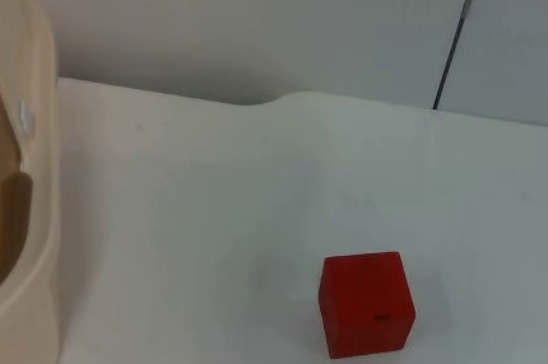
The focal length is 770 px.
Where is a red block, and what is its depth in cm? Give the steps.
Location: (367, 306)
Endpoints: (360, 255), (373, 355)
Size in pixels = √((373 - 360)² + (355 - 255)²) = 101 px
Physical size ≈ 6.7 cm
Distance from the camera = focal length · physical size / size in pixels = 770 · 6.7 / 101 = 51.1 cm
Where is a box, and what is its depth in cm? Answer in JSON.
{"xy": [10, 287], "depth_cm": 35.3}
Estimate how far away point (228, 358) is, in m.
0.496
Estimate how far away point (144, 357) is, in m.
0.488
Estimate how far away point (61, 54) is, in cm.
63.0
